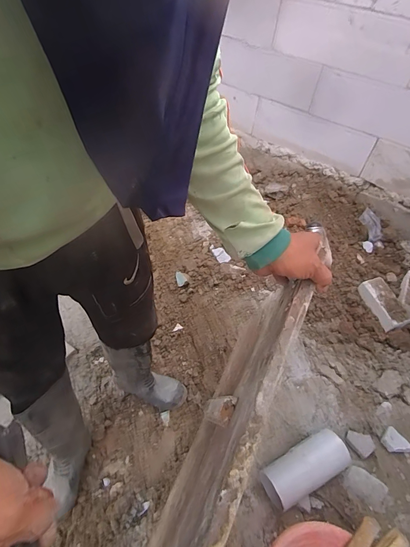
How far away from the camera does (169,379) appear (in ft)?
3.63

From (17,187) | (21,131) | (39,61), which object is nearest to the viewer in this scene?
(39,61)

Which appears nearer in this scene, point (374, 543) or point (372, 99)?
point (374, 543)

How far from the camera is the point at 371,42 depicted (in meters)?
1.24

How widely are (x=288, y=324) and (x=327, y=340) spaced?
0.84 metres

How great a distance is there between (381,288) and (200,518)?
1169mm

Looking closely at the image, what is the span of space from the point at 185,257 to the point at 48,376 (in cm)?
71.5

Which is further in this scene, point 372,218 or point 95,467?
point 372,218

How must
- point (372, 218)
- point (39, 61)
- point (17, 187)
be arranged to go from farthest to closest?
point (372, 218) → point (17, 187) → point (39, 61)

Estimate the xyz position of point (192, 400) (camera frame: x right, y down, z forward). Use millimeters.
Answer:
(-42, 412, 1059)

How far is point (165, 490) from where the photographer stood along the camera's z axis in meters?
0.82

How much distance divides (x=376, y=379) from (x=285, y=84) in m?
1.29

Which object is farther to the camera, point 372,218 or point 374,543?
point 372,218

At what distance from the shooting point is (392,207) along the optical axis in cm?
153.6

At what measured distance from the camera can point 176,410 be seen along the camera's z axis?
1.05 metres

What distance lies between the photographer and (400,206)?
151.5cm

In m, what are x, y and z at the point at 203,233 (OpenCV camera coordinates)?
(-0.008, -0.169, 1.385)

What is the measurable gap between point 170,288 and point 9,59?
45.14 inches

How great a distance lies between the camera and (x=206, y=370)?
1096mm

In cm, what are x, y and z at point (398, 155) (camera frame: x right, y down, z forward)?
(84.0, -51.3, 140.9)

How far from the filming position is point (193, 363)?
3.789 ft

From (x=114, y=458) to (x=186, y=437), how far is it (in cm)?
23.3

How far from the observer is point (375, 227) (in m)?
1.55
